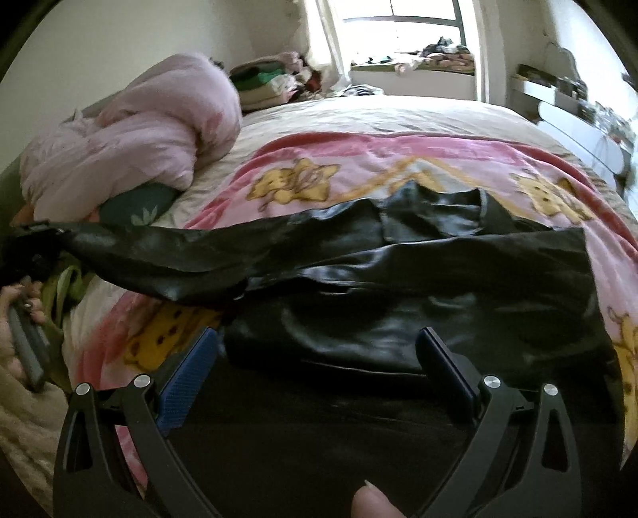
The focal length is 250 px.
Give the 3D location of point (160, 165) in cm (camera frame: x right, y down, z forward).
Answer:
(-41.8, -26.0, 52.0)

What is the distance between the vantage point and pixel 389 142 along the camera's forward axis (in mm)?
588

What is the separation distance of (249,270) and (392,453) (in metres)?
0.24

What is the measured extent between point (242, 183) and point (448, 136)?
0.59 metres

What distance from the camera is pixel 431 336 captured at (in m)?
0.10

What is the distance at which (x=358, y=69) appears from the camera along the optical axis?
2.05 m

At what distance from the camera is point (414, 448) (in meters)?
0.13

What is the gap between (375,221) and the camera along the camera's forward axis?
32.1cm

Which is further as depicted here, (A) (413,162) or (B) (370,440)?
(A) (413,162)

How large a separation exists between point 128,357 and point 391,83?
292.7 cm

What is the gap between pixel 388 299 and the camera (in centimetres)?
22.9

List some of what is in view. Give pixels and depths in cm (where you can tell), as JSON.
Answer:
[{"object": "bed", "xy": [359, 116], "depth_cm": 90.8}, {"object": "sleeve", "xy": [159, 255]}, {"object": "pink blanket", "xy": [359, 167], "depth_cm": 49.6}, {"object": "black jacket", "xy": [399, 311], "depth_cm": 22.7}]

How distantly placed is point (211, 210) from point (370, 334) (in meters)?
0.43

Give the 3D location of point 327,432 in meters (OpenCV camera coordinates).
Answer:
(0.008, 0.127, 0.150)

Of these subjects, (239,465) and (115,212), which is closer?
(239,465)

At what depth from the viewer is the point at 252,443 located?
0.492 ft

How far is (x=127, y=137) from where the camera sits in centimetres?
42.3
